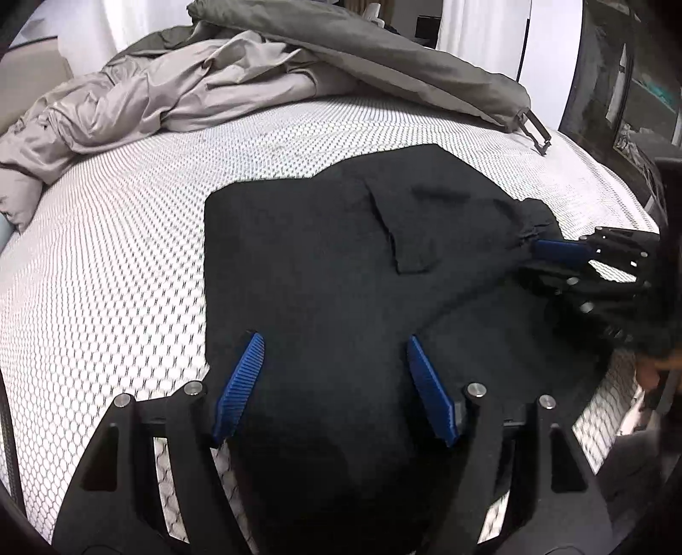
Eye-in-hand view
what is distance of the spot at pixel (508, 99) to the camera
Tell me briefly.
The spot at pixel (508, 99) lies at roughly 448 millimeters from the camera.
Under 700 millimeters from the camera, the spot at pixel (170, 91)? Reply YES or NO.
YES
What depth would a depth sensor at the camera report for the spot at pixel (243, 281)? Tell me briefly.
Seen from the camera, the spot at pixel (243, 281) lies at a depth of 153 millimeters.
